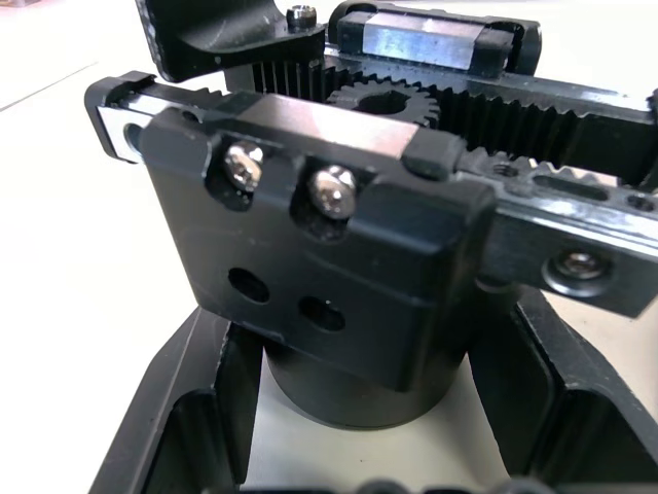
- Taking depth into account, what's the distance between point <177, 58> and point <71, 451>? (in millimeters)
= 84
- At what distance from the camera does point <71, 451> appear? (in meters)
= 0.087
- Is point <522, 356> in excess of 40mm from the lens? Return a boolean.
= True
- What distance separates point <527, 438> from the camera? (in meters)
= 0.063
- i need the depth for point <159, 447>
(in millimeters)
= 53
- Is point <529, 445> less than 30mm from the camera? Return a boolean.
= False
